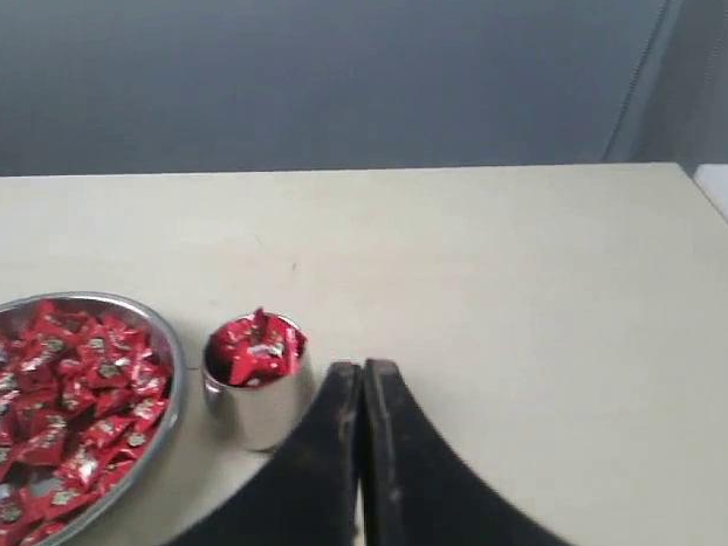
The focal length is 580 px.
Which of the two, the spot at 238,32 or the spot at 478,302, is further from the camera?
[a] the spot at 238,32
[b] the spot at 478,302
a
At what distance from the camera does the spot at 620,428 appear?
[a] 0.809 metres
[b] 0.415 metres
b
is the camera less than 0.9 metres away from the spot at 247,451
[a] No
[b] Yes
b
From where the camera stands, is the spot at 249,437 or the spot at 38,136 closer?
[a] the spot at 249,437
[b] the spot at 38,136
a
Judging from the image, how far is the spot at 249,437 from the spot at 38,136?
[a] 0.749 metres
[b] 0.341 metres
a
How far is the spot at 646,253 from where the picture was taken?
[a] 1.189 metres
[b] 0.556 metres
b
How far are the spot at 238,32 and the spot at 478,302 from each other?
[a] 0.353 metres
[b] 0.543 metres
b
